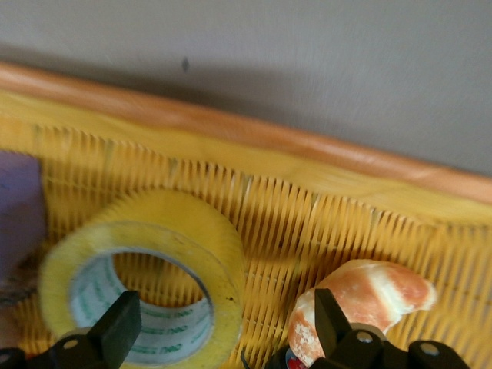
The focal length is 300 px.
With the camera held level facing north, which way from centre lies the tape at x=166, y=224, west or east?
West
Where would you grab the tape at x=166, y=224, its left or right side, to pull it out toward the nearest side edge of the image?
Left
